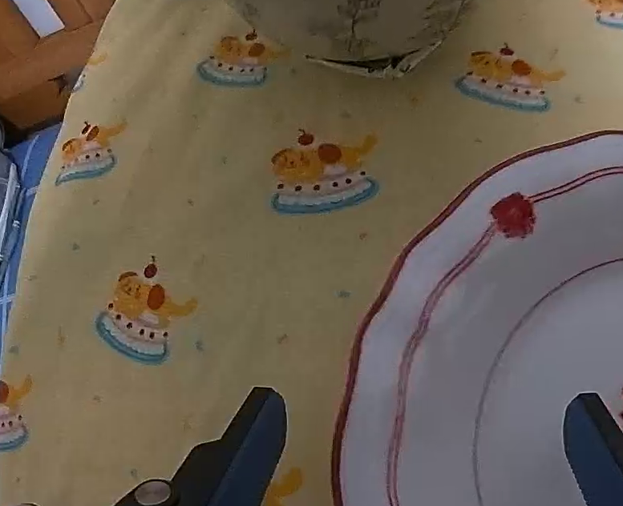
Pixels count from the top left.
How far away does point <306, 89> sit from the point where this was shot?
192 mm.
Estimate depth: point <281, 216>.
169 mm.
Pick the farther one: point <349, 455> or point <353, 148>.
Point <353, 148>.
Give an estimate of the distance between point <415, 491> and point <102, 222>.
153 mm.
